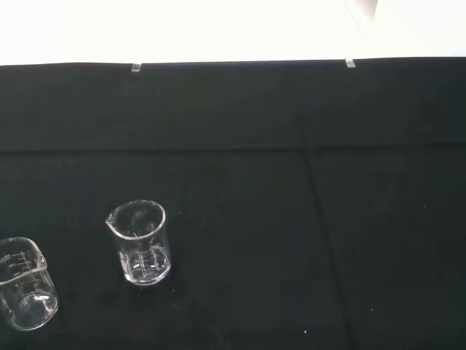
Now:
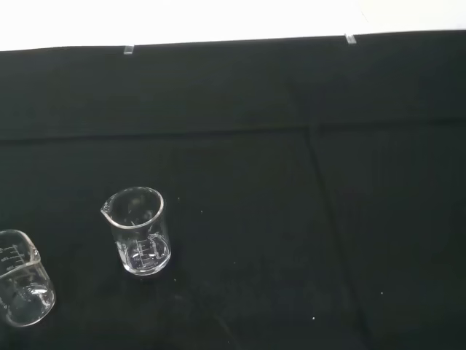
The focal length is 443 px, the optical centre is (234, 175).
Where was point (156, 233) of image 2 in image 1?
[157, 245]
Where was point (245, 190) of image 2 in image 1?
[243, 206]
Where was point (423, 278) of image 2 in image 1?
[412, 297]
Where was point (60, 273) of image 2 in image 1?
[63, 281]
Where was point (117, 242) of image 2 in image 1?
[120, 252]
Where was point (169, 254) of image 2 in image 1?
[169, 265]
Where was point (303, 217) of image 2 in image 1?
[298, 234]
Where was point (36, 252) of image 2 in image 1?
[42, 259]
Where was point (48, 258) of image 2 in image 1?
[53, 266]
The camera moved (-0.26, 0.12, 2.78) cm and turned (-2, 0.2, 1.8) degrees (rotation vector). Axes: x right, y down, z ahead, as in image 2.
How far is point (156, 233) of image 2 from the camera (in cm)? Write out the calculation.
In image 1: (157, 245)
Lens distortion: small
Corrected for the turn = (157, 245) rotated by (2, -0.2, -1.8) degrees = (158, 232)
Disparity in x = 158 - 156 = 2 px, too small to triangulate
Depth ≈ 52.7 cm
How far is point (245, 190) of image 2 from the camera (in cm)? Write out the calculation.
In image 1: (243, 206)
Lens distortion: small
Corrected for the turn = (243, 206) rotated by (2, -0.2, -1.8) degrees = (242, 190)
Disparity in x = 242 - 245 = -3 px, too small to triangulate
Depth ≈ 67.5 cm
